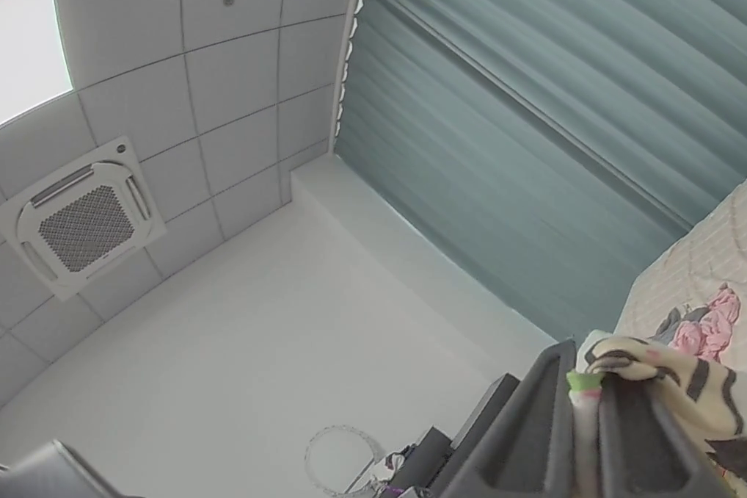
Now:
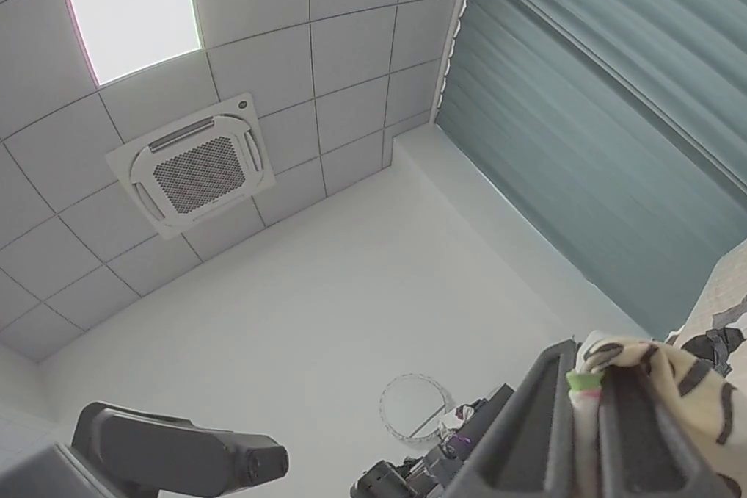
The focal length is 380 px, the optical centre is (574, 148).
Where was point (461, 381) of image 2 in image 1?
[389, 430]
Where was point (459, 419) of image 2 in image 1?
[390, 470]
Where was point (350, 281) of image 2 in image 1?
[257, 332]
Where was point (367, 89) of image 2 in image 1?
[255, 122]
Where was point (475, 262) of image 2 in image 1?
[387, 299]
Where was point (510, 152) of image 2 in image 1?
[413, 180]
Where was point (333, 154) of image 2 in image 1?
[226, 195]
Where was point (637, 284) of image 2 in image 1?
[558, 307]
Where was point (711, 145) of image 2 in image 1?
[617, 160]
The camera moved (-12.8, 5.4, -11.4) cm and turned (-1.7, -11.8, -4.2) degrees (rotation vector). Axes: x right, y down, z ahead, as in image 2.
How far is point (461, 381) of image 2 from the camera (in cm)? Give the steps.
Same point in image 1: (389, 430)
Lens distortion: too large to triangulate
Estimated depth ≈ 252.7 cm
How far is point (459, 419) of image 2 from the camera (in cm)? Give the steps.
Same point in image 1: (390, 470)
Lens distortion: too large to triangulate
Estimated depth ≈ 213.1 cm
